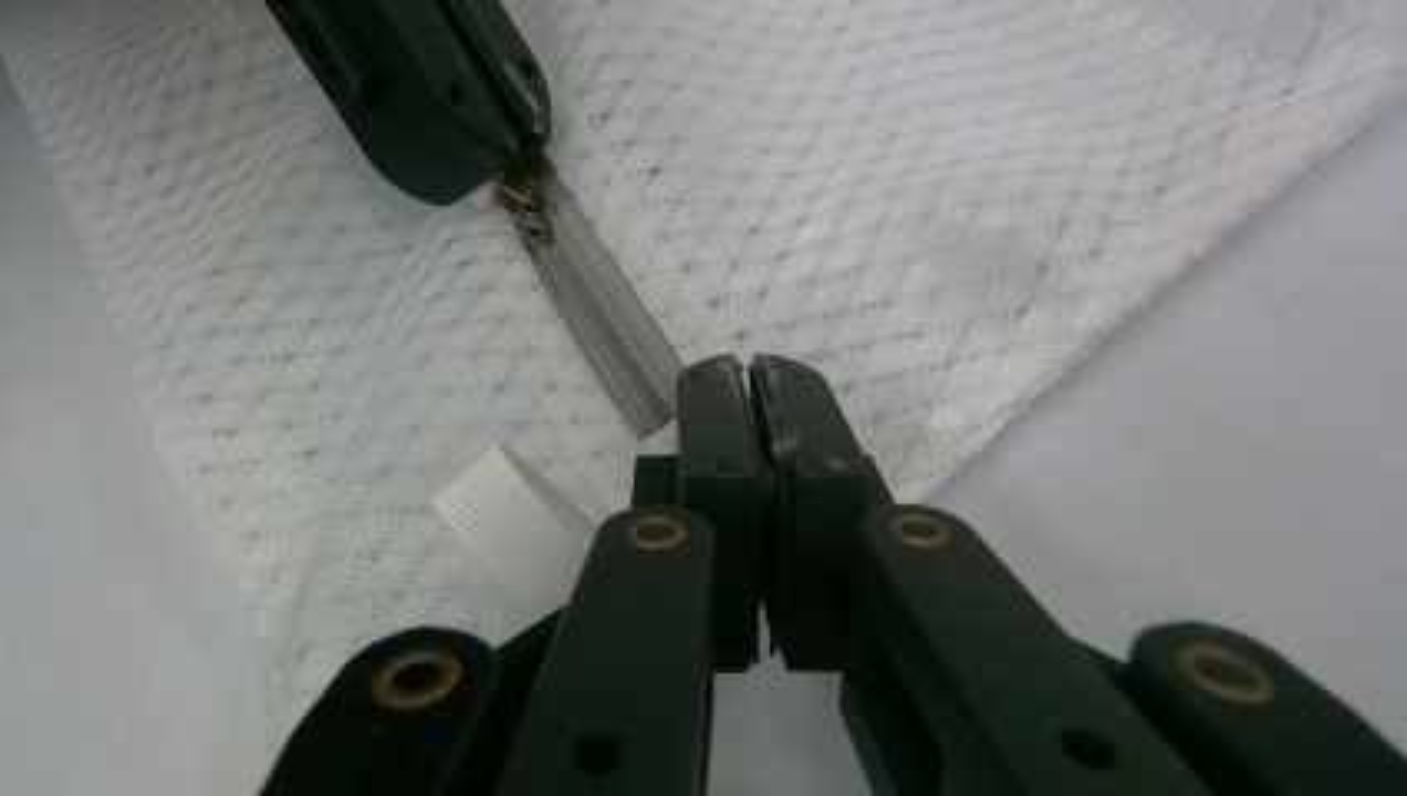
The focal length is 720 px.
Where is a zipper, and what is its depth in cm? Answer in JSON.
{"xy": [632, 356], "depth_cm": 12.3}
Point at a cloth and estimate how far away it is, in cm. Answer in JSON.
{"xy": [897, 187], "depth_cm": 12.9}
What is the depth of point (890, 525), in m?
0.069
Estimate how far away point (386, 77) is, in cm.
10.5
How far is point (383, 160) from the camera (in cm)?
11.5
